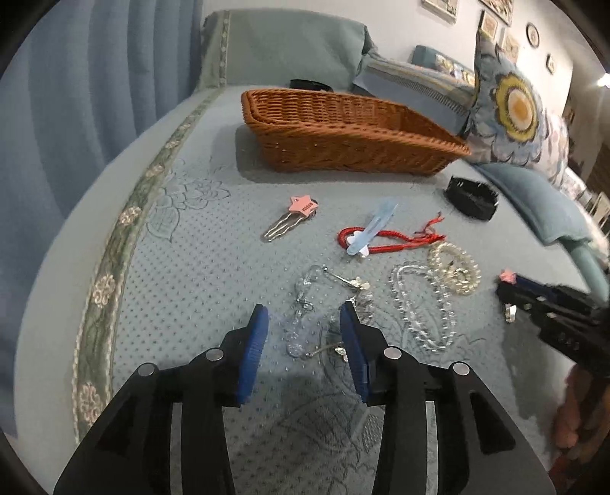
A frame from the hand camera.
Find the depth of the surface at (x=134, y=130). Answer in cm. Reply in plain English.
Answer: 42.2 cm from the camera.
Which object, the surface at (x=109, y=227) or the surface at (x=294, y=112), has more distance to the camera? Reply in plain English.
Answer: The farther one is the surface at (x=294, y=112).
From where the camera is, is the surface at (x=320, y=177) the more distant one compared to the surface at (x=144, y=327)? (yes/no)
Answer: yes
